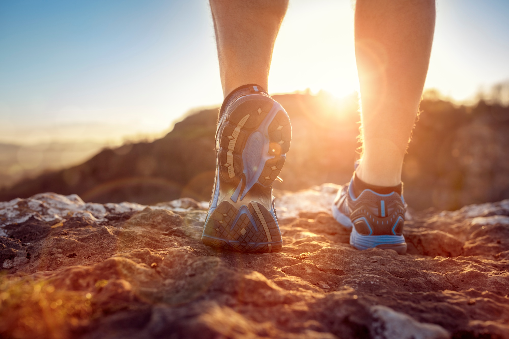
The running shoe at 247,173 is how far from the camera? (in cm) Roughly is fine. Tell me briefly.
Depth: 48 cm.
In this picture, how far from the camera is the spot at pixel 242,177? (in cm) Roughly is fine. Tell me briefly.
49 cm from the camera.
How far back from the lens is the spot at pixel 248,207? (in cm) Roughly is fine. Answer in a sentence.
The depth is 48 cm.
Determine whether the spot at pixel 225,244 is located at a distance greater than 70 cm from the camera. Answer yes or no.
No
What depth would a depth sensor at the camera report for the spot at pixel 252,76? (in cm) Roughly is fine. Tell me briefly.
Maybe 50 cm.
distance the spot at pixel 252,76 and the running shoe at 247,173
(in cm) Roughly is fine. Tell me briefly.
Around 14 cm.
